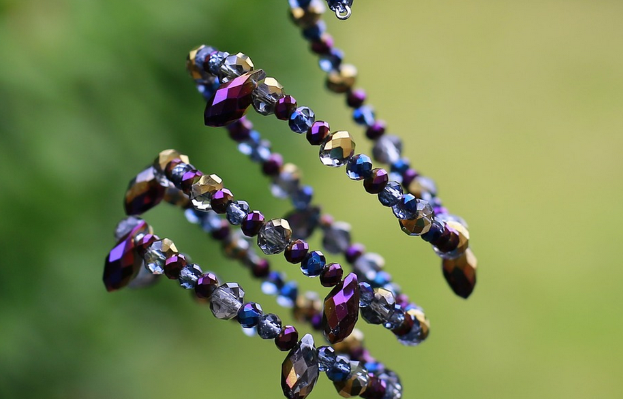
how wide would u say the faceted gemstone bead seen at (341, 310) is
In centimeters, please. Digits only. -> 0.6
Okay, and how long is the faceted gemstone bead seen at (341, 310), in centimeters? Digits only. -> 1.2
